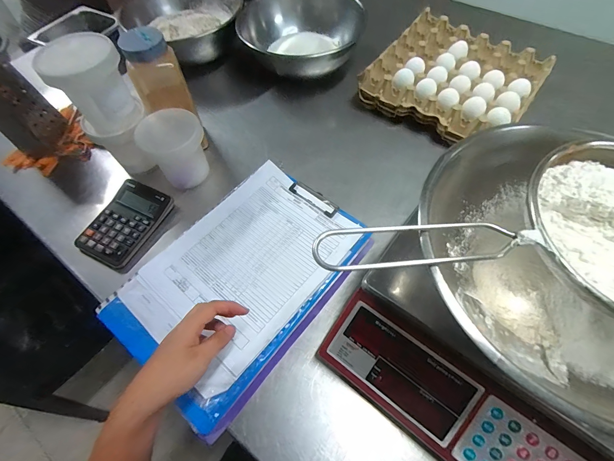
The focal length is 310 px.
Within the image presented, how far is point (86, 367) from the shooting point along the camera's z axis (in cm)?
84.3

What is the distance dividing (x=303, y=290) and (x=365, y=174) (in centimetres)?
26.7

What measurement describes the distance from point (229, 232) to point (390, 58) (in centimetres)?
50.1

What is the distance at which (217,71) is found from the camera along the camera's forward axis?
77.3cm

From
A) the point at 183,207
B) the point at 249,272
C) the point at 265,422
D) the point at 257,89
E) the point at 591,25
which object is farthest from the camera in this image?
the point at 591,25

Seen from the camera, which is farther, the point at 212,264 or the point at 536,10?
the point at 536,10

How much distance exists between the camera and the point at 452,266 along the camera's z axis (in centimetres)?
34.8

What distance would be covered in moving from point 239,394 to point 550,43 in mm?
1082

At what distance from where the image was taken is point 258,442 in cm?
37.4

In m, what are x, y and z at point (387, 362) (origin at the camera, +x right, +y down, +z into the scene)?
(0.095, 0.156, 0.368)

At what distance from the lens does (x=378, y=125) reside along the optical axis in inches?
26.17

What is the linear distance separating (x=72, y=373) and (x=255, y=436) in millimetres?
736

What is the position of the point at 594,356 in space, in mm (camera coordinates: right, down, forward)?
(275, 120, 298)

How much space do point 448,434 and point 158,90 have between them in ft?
2.141

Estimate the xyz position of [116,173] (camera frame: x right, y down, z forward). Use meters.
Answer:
(-0.372, -0.112, 0.610)

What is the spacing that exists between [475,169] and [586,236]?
0.113 meters

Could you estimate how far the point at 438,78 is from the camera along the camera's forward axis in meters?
0.622

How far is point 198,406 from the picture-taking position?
37.3 centimetres

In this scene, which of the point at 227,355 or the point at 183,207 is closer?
the point at 227,355

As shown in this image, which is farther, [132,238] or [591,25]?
[591,25]

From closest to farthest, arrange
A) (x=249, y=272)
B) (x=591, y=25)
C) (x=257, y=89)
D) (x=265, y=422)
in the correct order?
(x=265, y=422) < (x=249, y=272) < (x=257, y=89) < (x=591, y=25)

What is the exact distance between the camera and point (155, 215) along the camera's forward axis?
52.6 cm

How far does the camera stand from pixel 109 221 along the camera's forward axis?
51.4 cm
